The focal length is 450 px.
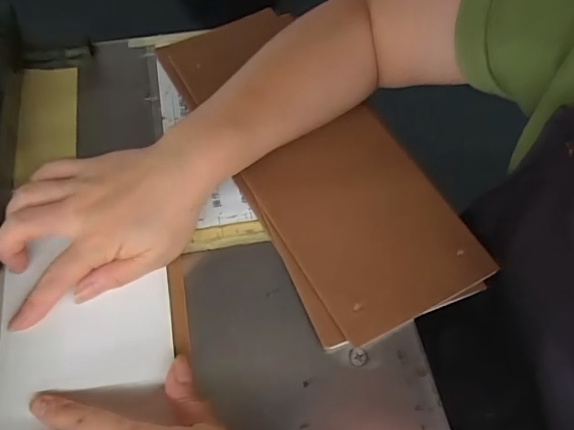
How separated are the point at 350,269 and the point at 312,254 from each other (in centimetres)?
2.8

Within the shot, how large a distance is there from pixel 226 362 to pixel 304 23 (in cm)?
24.6

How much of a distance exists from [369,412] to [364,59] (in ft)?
0.788

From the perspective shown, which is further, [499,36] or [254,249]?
[254,249]

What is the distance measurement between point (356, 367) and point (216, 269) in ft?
0.377

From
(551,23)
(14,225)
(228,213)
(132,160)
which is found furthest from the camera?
(228,213)

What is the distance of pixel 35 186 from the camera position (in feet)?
0.943

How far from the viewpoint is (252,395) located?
0.904ft

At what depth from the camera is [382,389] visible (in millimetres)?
285

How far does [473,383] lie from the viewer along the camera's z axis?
37.8 cm

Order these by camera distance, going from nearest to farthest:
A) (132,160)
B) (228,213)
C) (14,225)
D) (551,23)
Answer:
(551,23), (14,225), (132,160), (228,213)

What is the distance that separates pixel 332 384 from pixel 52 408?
16.9cm

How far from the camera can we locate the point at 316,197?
33.8 cm

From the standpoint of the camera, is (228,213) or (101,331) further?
(228,213)

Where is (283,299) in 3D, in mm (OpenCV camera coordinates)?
(-3, 58, 310)

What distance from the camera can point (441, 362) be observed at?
1.363 feet

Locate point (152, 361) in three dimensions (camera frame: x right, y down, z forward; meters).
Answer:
(-0.086, 0.094, 0.281)

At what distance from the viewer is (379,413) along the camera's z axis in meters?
0.279

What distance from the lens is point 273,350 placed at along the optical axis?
11.50 inches

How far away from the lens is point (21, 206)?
28.0 cm

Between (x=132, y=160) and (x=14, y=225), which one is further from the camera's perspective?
(x=132, y=160)

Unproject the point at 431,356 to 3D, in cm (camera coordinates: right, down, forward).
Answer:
(13.4, 13.2, 42.7)

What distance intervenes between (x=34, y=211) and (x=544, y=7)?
0.305 metres
